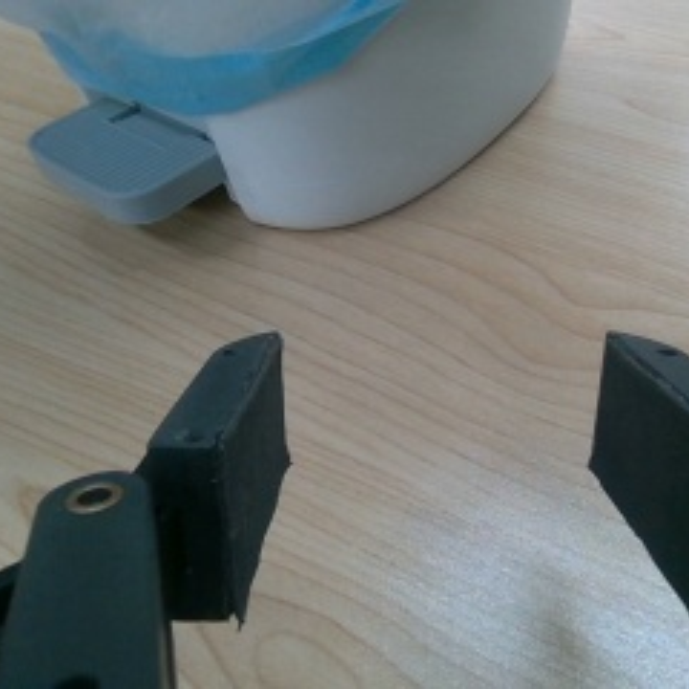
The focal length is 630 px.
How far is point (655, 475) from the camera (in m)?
0.086
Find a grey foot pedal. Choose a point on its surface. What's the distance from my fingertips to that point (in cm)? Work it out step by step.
Where the fingertips would meet: pixel (435, 380), depth ~ 11.2 cm
Grey foot pedal: pixel (119, 153), depth ~ 19.8 cm
Forward = object depth - fingertip depth = 19.8 - 11.2 = 8.6 cm
Right of the fingertips ~ -9.4 cm
Down from the fingertips ~ -6.7 cm
Distance = sqrt(forward**2 + right**2 + down**2) = sqrt(8.6**2 + (-9.4)**2 + (-6.7)**2) = 14.4 cm
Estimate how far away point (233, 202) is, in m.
0.226
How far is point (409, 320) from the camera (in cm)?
18.4
